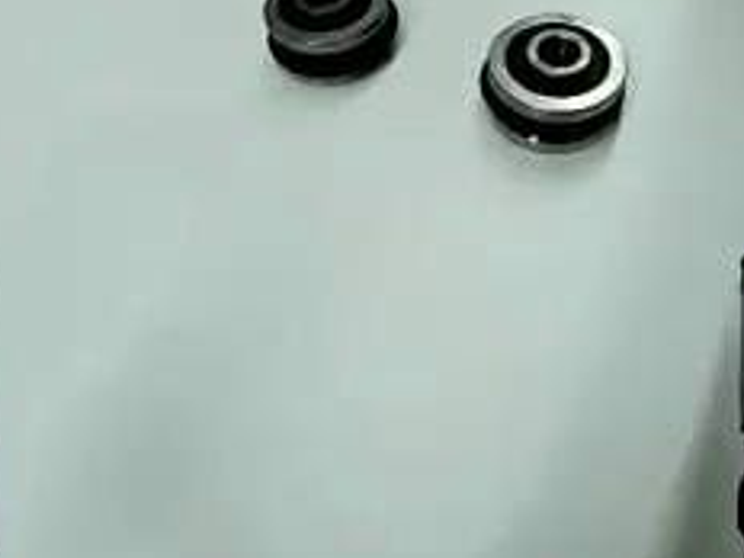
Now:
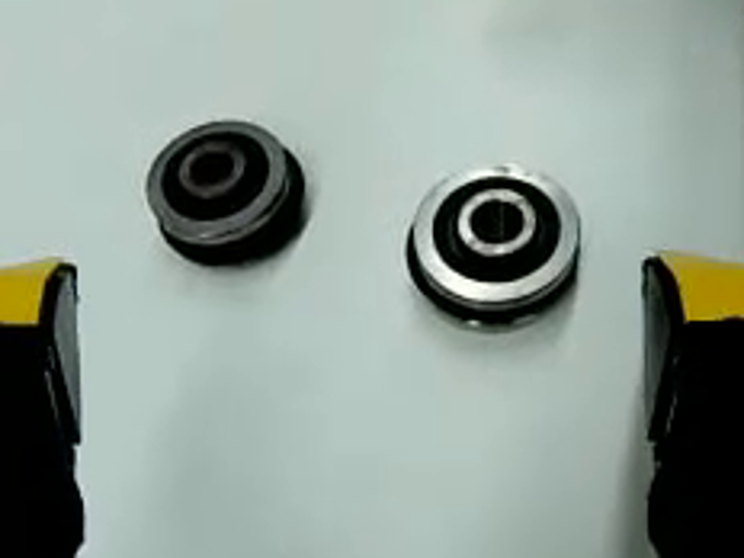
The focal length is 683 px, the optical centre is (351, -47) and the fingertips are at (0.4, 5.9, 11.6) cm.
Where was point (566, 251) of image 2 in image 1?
[614, 82]
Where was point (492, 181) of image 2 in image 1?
[556, 24]
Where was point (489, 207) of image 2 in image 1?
[552, 41]
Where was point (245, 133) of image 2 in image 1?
out of view
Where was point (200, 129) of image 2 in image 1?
out of view
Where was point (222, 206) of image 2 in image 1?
[330, 22]
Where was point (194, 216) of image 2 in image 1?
[304, 28]
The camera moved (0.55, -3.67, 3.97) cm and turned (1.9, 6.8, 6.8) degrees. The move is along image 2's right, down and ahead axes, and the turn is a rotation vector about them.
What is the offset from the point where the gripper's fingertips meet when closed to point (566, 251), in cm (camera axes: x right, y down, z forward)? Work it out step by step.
In image 1: (614, 82)
Lens distortion: too large to triangulate
Estimated depth ≈ 14.5 cm
Right of the camera ≈ 5.1 cm
Down from the camera ≈ 7.1 cm
Offset = (right, down, depth) - fingertips = (5.1, 7.1, 14.5) - (0.4, 5.9, 11.6) = (4.7, 1.2, 2.9) cm
Between the fingers? no
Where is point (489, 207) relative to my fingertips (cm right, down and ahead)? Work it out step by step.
In image 1: (552, 41)
Lens distortion: too large to triangulate
Estimated depth ≈ 15.8 cm
Right of the camera ≈ 3.4 cm
Down from the camera ≈ 6.3 cm
Offset = (right, down, depth) - fingertips = (3.4, 6.3, 15.8) - (0.4, 5.9, 11.6) = (3.0, 0.4, 4.2) cm
Between the fingers? no
